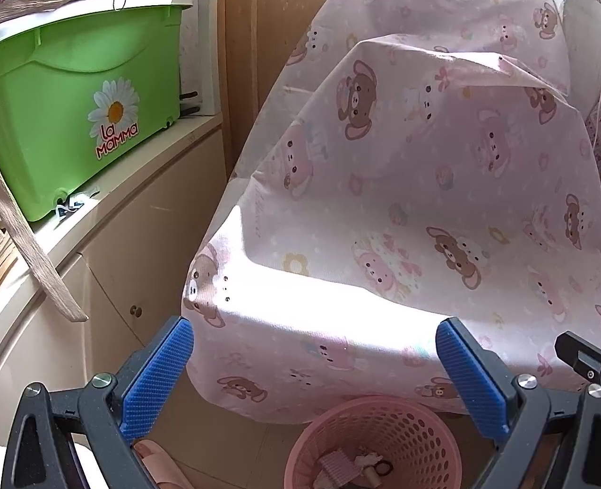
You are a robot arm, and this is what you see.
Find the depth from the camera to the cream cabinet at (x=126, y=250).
The distance between the lens and the cream cabinet at (x=126, y=250) is 40.7 cm.

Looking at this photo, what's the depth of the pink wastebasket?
From the viewpoint of this photo, the pink wastebasket is 45.0 cm away.

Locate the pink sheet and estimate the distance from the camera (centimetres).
(x=433, y=203), 34.3 cm

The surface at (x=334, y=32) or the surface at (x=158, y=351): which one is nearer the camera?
Between the surface at (x=334, y=32) and the surface at (x=158, y=351), the one more in the foreground is the surface at (x=158, y=351).

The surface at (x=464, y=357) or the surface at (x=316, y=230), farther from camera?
Of the surface at (x=464, y=357) and the surface at (x=316, y=230), the one sitting further away is the surface at (x=316, y=230).

